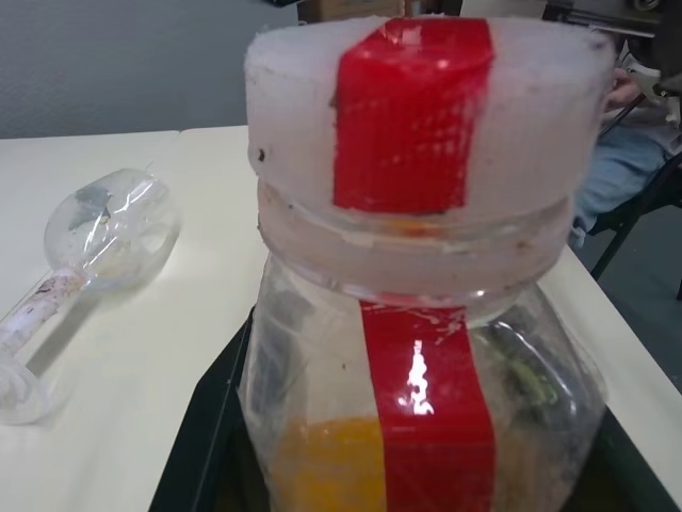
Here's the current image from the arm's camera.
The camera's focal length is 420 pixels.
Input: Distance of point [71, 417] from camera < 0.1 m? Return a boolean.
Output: false
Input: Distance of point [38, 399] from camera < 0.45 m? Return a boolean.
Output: true
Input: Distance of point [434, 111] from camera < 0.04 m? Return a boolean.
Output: false
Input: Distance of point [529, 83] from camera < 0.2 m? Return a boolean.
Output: true
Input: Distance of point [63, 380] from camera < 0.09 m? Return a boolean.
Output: false
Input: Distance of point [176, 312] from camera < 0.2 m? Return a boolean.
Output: false
